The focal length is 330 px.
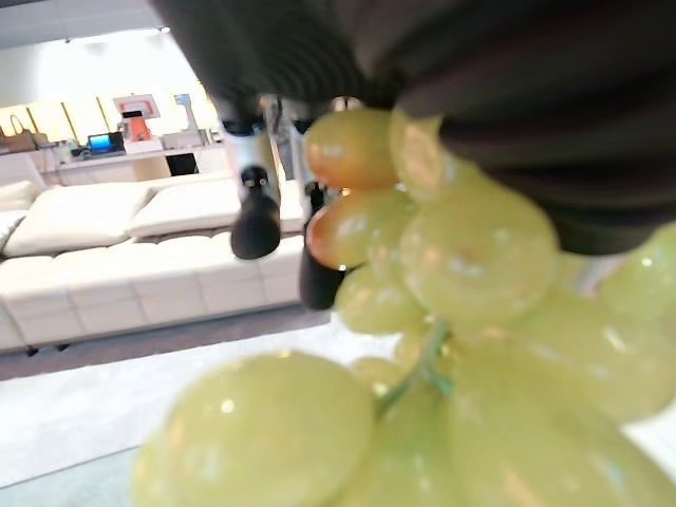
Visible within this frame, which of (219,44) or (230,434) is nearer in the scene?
(230,434)

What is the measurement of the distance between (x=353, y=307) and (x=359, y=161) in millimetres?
41

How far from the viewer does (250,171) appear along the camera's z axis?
114 millimetres

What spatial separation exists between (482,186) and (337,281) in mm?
61

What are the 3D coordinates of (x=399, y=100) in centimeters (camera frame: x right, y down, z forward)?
(1.2, -3.7, 7.2)

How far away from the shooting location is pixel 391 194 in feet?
0.30

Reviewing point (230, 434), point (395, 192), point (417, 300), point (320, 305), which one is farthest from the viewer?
point (320, 305)

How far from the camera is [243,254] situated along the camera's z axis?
115 mm

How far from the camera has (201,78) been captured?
83 mm

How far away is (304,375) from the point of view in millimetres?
59

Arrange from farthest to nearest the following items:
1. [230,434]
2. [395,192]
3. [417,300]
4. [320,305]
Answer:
1. [320,305]
2. [395,192]
3. [417,300]
4. [230,434]

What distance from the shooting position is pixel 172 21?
71 millimetres

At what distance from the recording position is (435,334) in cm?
7.0

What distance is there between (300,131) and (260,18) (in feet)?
0.13

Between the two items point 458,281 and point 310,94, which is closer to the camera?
point 458,281

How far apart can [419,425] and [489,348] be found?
0.065ft

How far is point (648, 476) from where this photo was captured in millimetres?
47

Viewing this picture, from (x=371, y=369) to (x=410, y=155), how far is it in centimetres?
5.2

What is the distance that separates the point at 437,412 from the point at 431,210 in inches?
1.51

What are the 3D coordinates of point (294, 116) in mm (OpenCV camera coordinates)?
(-16, -47, 101)

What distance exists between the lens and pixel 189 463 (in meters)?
0.05

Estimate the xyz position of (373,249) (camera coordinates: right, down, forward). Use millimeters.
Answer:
(7, -5, 87)

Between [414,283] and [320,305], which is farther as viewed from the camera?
[320,305]
